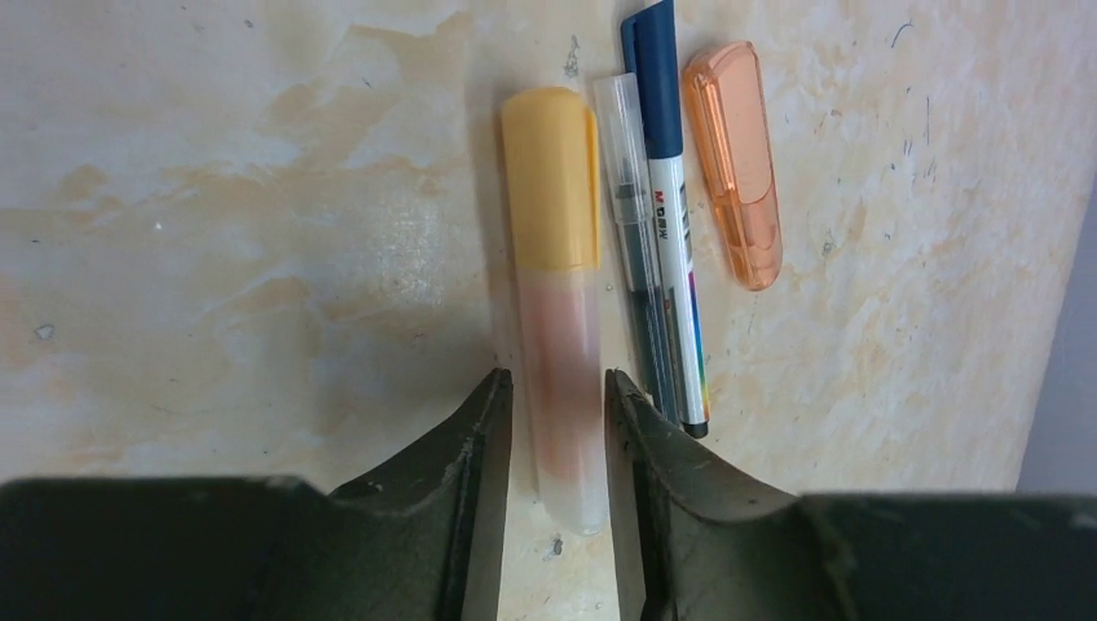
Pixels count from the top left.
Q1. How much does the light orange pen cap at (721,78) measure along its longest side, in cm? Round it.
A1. It comes to about 8 centimeters.

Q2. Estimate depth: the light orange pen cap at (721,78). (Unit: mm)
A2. Depth: 163 millimeters.

